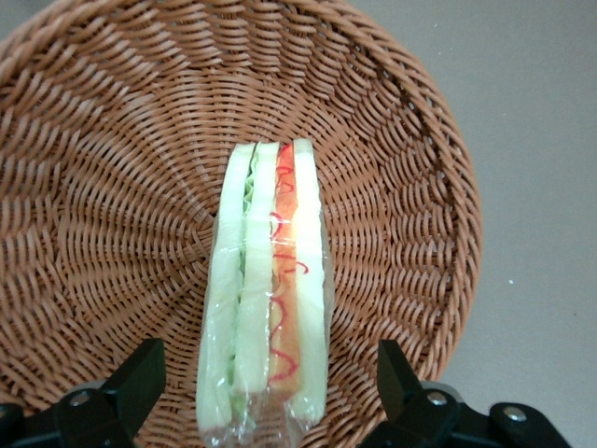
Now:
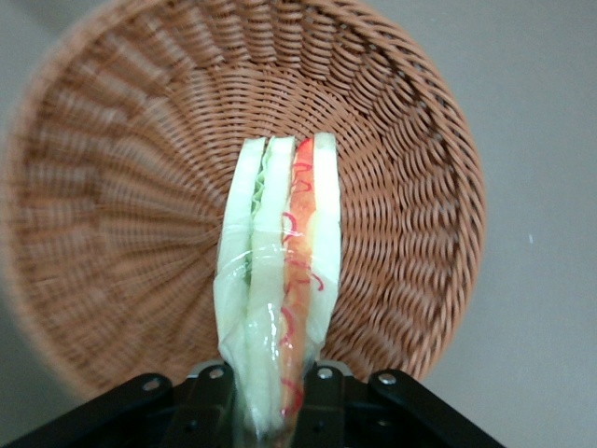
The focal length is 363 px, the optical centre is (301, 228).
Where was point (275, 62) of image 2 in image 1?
[277, 73]
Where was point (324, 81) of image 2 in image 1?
[326, 100]
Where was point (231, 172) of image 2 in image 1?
[218, 185]
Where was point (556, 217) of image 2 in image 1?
[537, 263]
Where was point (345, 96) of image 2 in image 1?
[347, 119]
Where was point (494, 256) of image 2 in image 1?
[476, 296]
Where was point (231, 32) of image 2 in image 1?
[235, 35]
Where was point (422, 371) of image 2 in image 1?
hidden
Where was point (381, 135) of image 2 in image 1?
[380, 164]
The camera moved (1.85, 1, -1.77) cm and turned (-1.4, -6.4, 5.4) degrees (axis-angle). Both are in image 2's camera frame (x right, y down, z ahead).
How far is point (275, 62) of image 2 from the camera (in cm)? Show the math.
In image 1: (277, 73)
Lens distortion: small
Without the rotation = (277, 73) rotated by (1.4, 6.4, -5.4) degrees = (302, 64)
Shift in x = 302 − 275 = 27 px
Pixels from centre = 302 − 301 = 1 px
Depth = (focal length × move right − pixels from centre × move ahead) / shift = (363 × 1.85 − 1 × (-1.77)) / 27 = (671.55 − (-1.77)) / 27 = 673.32 / 27 = 24.9 cm
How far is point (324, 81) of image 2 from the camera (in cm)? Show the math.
In image 1: (326, 100)
Lens distortion: small
Without the rotation = (326, 100) rotated by (1.4, 6.4, -5.4) degrees = (355, 85)
Shift in x = 355 − 324 = 31 px
Pixels from centre = 355 − 301 = 54 px
Depth = (focal length × move right − pixels from centre × move ahead) / shift = (363 × 1.85 − 54 × (-1.77)) / 31 = (671.55 − (-95.58)) / 31 = 767.13 / 31 = 24.7 cm
